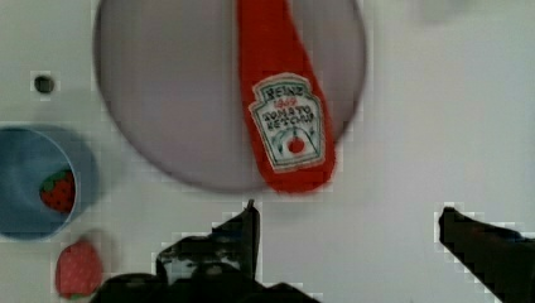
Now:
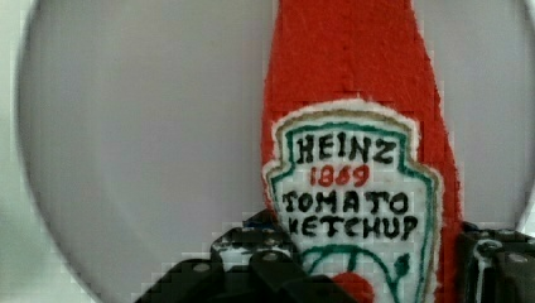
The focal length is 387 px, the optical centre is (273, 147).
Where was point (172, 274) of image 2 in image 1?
on the gripper
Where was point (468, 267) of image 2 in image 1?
on the gripper
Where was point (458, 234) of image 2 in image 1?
on the gripper
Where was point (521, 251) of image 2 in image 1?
on the gripper
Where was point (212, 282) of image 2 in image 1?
on the gripper
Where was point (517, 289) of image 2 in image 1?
on the gripper
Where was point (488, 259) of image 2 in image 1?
on the gripper
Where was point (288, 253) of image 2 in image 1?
on the gripper
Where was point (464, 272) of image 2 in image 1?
on the gripper
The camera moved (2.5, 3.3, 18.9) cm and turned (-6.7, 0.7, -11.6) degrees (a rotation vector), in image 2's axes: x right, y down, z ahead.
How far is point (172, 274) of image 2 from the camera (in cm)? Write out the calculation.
In image 1: it moves with the camera, so can't triangulate
Depth by eye ≈ 9.9 cm
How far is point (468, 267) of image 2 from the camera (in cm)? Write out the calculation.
In image 1: it moves with the camera, so can't triangulate
Depth by eye ≈ 12.3 cm
